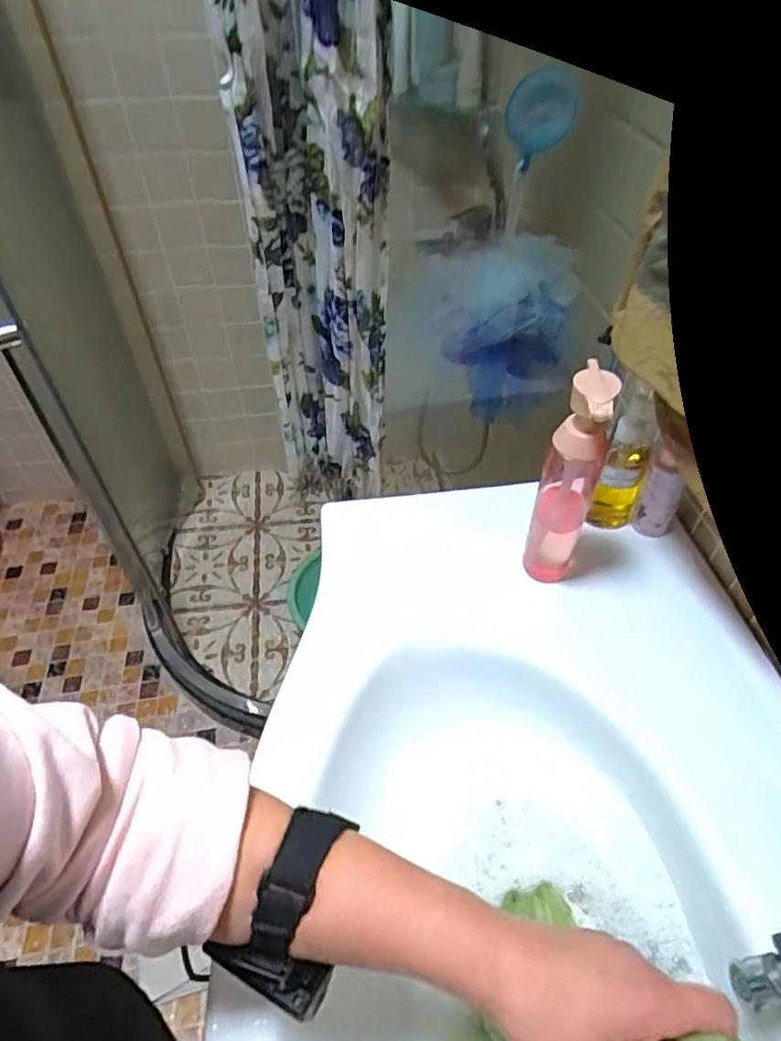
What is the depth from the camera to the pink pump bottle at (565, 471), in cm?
56.1
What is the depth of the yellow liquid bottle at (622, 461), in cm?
65.0
